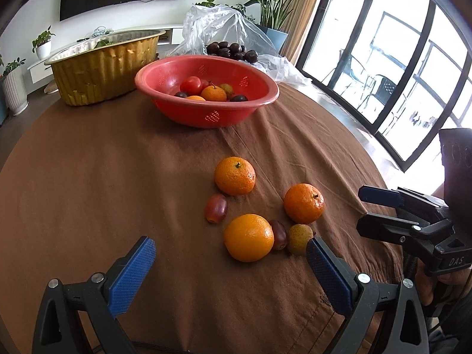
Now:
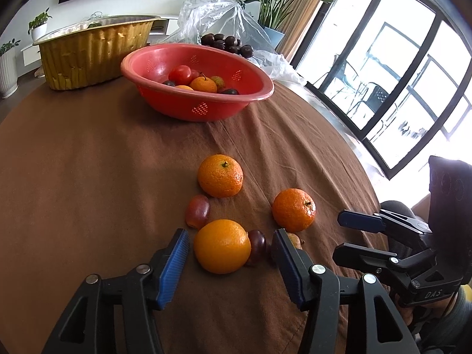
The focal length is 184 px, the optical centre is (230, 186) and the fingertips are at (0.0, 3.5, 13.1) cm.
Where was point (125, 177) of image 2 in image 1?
[149, 182]
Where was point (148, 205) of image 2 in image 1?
[171, 206]
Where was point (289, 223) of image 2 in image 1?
[299, 215]
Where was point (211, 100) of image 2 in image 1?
[222, 108]
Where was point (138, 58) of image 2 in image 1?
[149, 72]
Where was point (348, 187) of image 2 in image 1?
[358, 181]
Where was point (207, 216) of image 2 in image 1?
[225, 212]
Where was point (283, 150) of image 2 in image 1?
[292, 149]
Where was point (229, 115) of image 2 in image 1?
[239, 120]
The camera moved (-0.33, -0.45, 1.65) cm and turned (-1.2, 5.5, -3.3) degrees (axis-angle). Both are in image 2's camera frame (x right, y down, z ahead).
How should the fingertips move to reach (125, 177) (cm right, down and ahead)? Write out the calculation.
Match in image 1: (149, 182)
Lens distortion: too large to triangulate
Estimated depth ~ 14.0 cm
Right of the camera ~ -9.0 cm
Down from the camera ~ -0.8 cm
Offset = (right, down, depth) - fingertips = (-9.0, -0.8, 14.0) - (0.0, 3.5, 13.1) = (-9.0, -4.3, 0.9) cm
Between the fingers? no
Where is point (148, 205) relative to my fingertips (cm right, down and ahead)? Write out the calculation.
Match in image 1: (171, 206)
Lens distortion: small
Corrected for the turn = (171, 206) rotated by (1.2, -5.5, 3.3) degrees = (150, 199)
Parallax in y = 199 - 205 = -6 px, too small to triangulate
Estimated depth ~ 13.3 cm
Right of the camera ~ -6.4 cm
Down from the camera ~ 1.5 cm
Offset = (right, down, depth) - fingertips = (-6.4, 1.5, 13.3) - (0.0, 3.5, 13.1) = (-6.4, -2.0, 0.2) cm
Between the fingers? no
